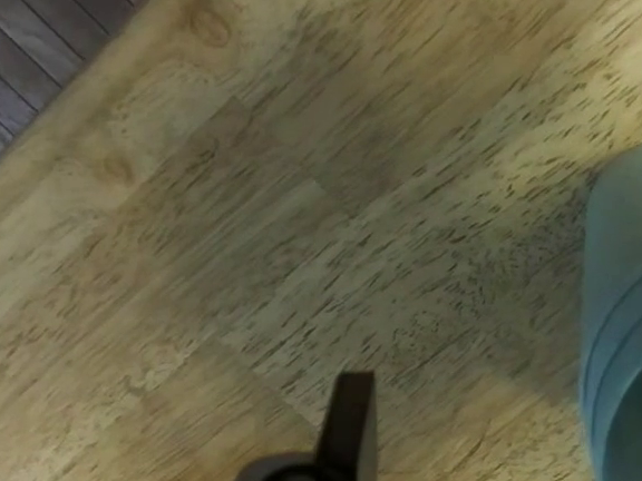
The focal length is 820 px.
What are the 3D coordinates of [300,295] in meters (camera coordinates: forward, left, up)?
(0.345, 0.008, -0.023)

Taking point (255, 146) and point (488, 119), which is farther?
point (255, 146)

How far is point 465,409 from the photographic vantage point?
1.155 feet

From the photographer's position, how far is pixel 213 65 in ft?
1.035

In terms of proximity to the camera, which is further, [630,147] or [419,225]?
[419,225]

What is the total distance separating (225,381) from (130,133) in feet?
0.371

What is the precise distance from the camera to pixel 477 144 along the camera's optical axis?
12.12 inches

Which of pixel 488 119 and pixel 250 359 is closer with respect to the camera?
pixel 488 119

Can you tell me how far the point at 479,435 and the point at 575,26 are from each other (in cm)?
18.0

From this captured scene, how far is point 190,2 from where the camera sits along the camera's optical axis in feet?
1.012

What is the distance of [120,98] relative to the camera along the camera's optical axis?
327 millimetres

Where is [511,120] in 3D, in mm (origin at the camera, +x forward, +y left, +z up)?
(302, -71, 45)

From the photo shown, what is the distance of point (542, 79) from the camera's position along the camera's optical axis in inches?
11.59

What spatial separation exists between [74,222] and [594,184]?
0.208 m

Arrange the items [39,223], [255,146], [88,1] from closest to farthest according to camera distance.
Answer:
1. [255,146]
2. [39,223]
3. [88,1]

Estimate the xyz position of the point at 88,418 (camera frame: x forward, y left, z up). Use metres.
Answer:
(0.387, 0.104, -0.081)

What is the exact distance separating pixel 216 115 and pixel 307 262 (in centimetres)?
6.7

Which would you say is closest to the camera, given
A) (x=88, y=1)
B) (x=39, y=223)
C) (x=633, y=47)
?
(x=633, y=47)

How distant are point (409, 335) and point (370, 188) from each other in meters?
0.067

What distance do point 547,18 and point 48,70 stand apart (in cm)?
117.0

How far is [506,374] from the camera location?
1.123ft

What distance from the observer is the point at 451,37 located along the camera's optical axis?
0.295 m

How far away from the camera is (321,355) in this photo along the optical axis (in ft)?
1.163
